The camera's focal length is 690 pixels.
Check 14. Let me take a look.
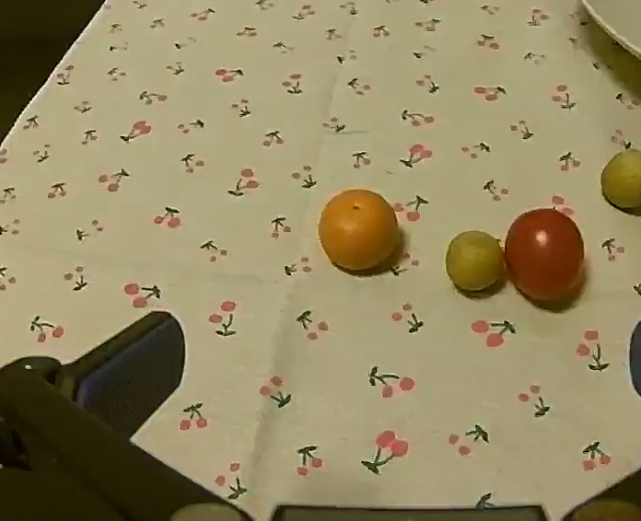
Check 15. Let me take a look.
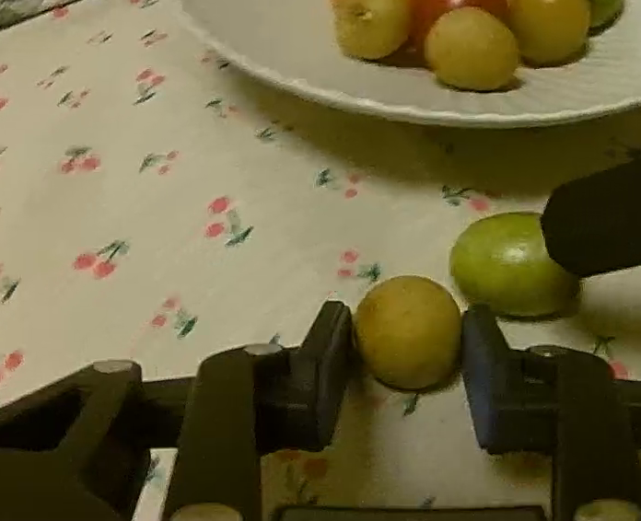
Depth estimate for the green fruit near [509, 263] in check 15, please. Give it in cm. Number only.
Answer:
16.2
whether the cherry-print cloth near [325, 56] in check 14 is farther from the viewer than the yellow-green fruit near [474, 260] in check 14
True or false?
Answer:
true
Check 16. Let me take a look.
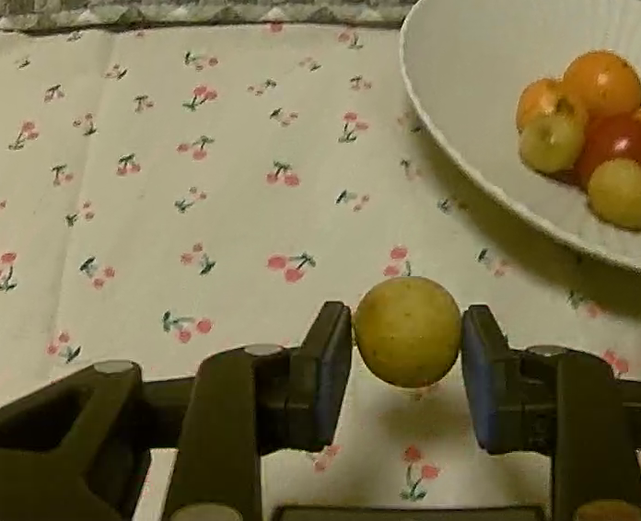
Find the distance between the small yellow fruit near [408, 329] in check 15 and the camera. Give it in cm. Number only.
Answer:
14.5
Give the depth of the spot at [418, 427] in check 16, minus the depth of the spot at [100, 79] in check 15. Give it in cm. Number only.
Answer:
-3.7
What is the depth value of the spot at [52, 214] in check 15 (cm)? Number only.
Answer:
21.5
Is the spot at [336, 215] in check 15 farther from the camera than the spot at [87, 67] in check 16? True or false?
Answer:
false
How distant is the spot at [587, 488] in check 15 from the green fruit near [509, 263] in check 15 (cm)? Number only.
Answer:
9.8
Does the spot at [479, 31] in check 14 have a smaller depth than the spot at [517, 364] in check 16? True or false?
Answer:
false
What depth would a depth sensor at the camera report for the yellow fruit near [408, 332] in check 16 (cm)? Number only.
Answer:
14.6
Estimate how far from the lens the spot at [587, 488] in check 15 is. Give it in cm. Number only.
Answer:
6.9
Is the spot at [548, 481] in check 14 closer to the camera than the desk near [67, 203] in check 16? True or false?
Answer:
true
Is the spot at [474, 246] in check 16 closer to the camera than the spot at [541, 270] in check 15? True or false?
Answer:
false
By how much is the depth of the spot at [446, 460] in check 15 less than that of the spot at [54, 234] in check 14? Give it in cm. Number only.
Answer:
16.9
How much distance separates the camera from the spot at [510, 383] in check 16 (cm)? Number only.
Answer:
10.9
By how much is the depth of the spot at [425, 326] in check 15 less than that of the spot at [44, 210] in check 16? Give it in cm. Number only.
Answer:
11.9
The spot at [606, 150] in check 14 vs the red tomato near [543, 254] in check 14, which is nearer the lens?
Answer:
red tomato near [543, 254] in check 14
